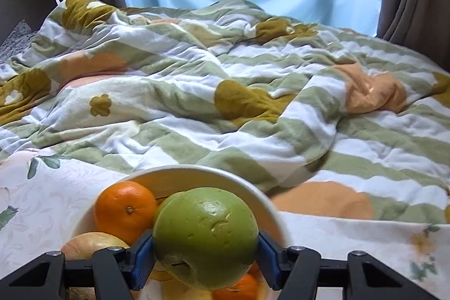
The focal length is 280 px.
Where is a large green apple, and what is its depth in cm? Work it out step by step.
Location: (205, 232)
Edge pixels: (152, 230), (257, 245)
Size in pixels = sqrt((257 - 152)^2 + (245 - 230)^2) = 106 px
Physical size: about 4.8 cm
Depth = focal length * physical size / size in pixels = 280 * 4.8 / 106 = 12.7 cm
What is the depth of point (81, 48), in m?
0.832
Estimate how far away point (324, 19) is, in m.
1.094
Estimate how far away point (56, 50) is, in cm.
87.9
